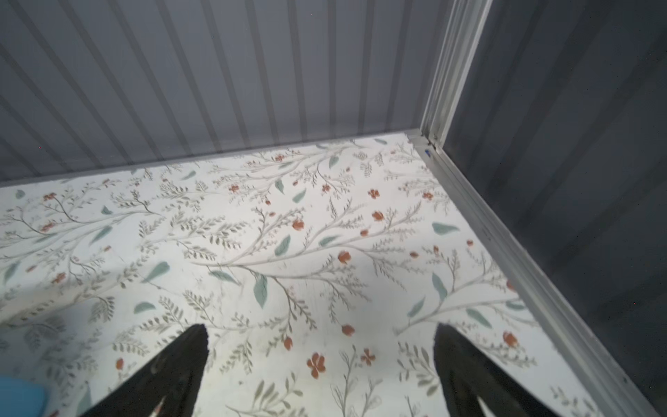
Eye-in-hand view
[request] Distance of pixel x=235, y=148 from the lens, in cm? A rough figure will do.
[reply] Approx. 46 cm.
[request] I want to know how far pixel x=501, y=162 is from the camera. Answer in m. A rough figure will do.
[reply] Approx. 0.33 m.
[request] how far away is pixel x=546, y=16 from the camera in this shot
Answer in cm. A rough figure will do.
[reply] Approx. 25 cm.
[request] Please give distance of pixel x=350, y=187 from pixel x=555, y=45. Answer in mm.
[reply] Approx. 267 mm.
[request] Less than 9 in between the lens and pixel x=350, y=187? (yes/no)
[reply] No.
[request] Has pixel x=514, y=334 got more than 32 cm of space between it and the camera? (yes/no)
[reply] No.
